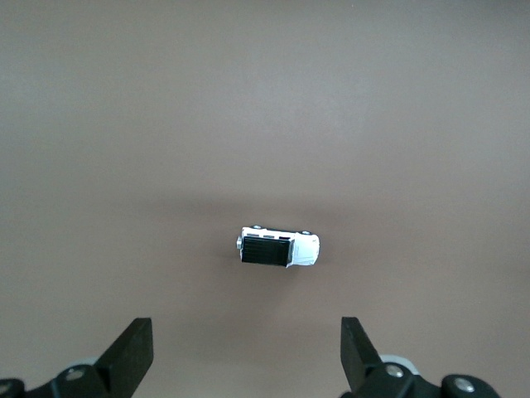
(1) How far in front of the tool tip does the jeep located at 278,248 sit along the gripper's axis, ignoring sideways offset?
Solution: 32.5 centimeters
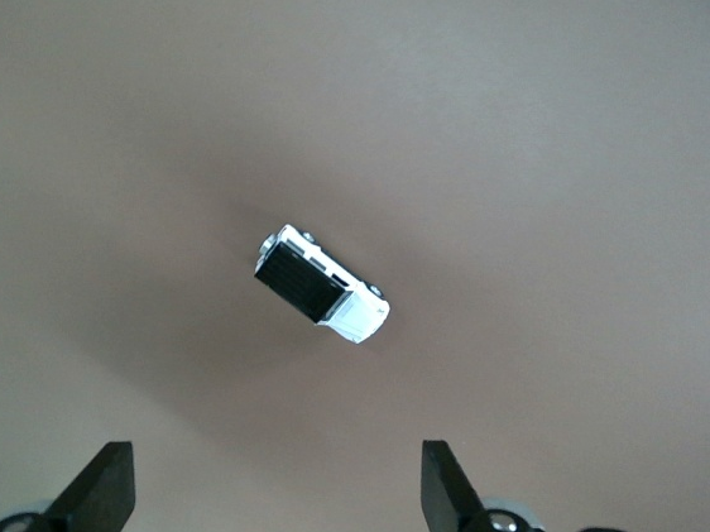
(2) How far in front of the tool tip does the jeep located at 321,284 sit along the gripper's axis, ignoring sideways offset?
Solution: 26.3 centimeters
